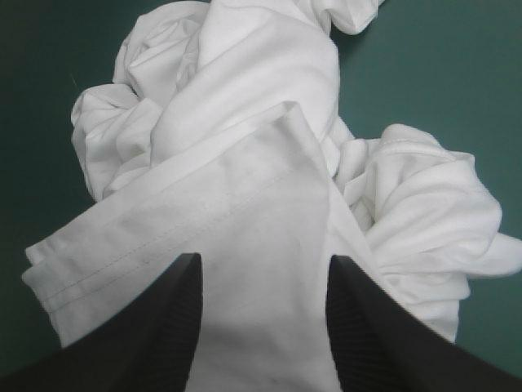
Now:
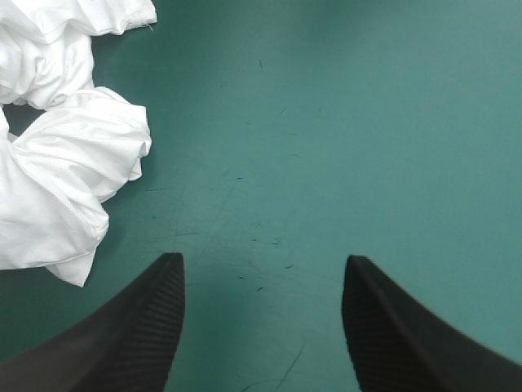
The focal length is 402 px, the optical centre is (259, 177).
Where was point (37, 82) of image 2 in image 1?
out of view
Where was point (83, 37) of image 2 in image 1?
out of view
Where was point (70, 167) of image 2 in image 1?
out of view
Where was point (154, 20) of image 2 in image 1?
out of view
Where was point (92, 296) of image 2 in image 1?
out of view
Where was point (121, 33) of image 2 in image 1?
out of view
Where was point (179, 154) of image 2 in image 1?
out of view
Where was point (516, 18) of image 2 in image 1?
out of view
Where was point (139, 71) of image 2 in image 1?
out of view
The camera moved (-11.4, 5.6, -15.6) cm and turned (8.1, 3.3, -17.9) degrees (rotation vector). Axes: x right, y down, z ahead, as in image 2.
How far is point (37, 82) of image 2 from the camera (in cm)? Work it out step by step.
Same point in image 1: out of view, so can't triangulate
Depth by eye ≈ 32.5 cm
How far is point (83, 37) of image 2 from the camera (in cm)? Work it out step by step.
Same point in image 1: out of view, so can't triangulate
Depth by eye ≈ 35.6 cm
